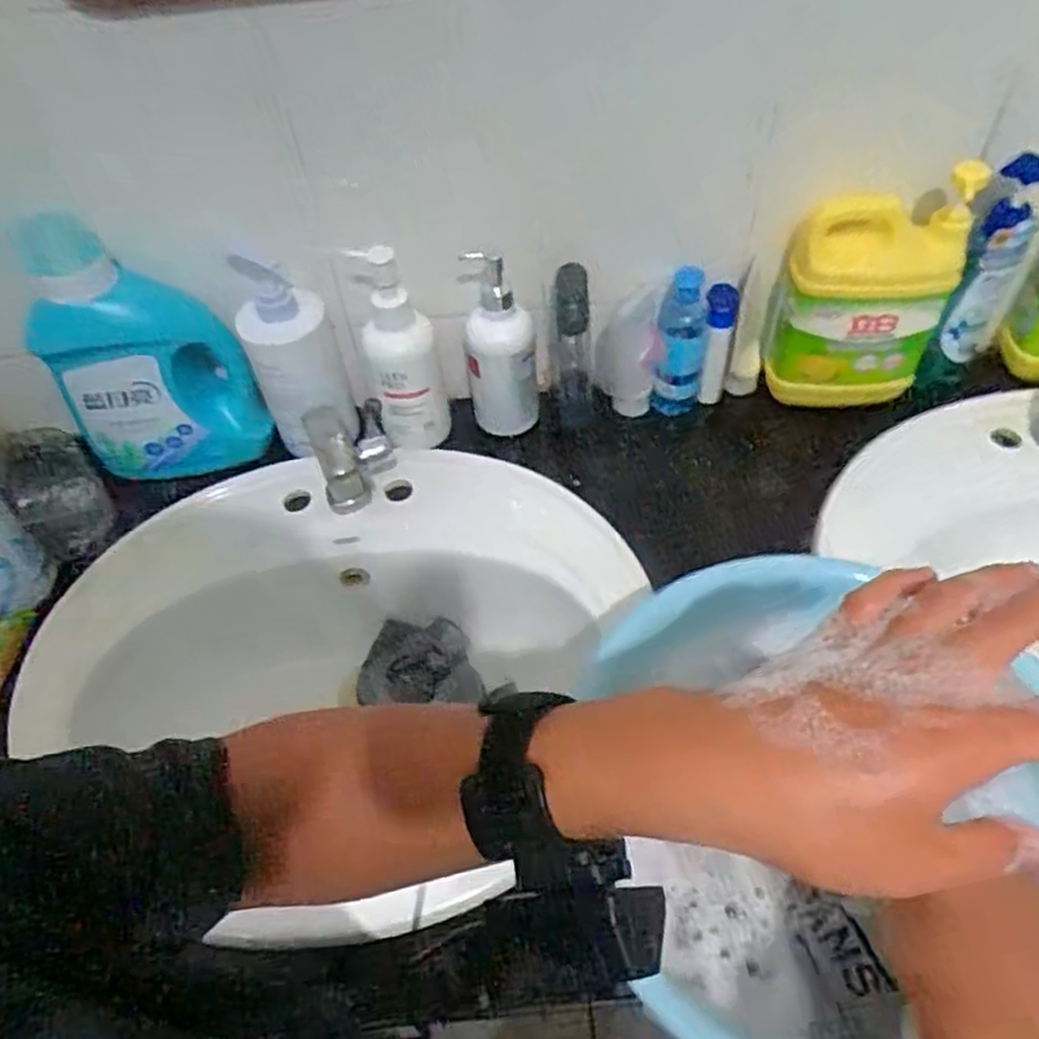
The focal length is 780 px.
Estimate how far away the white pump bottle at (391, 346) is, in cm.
76.3
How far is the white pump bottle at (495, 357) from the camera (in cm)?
77.9
